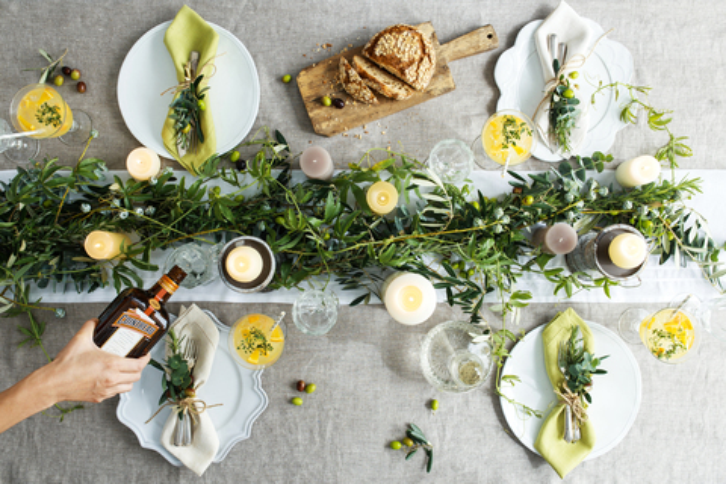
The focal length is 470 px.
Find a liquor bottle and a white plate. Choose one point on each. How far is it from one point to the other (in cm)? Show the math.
Liquor bottle: at (136, 318), depth ~ 73.2 cm
White plate: at (212, 392), depth ~ 88.8 cm
Difference in the image plane ~ 18.0 cm
Depth difference = 88.8 - 73.2 = 15.6 cm
Straight-line distance = sqrt(difference in the image plane**2 + depth difference**2) = sqrt(18.0**2 + 15.6**2) = 23.8 cm
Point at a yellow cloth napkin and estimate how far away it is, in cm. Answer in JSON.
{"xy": [180, 52], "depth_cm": 87.9}
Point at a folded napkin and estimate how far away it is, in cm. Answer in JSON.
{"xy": [200, 374], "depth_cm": 87.0}
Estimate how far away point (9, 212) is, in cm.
80.7
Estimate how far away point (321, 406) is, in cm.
90.6
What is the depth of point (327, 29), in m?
0.923
